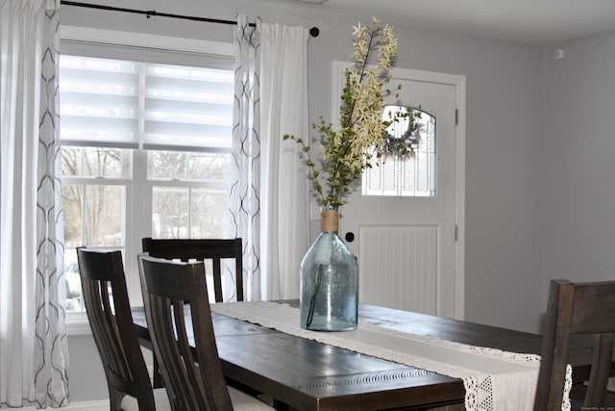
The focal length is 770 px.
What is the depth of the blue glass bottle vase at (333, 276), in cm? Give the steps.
Endpoints: (330, 205), (330, 331)
Physical span ≈ 38.0 cm
Apparent span = 331 - 205 = 126 px
Depth = focal length × physical span / apparent span = 770 × 38.0 / 126 = 232.2 cm
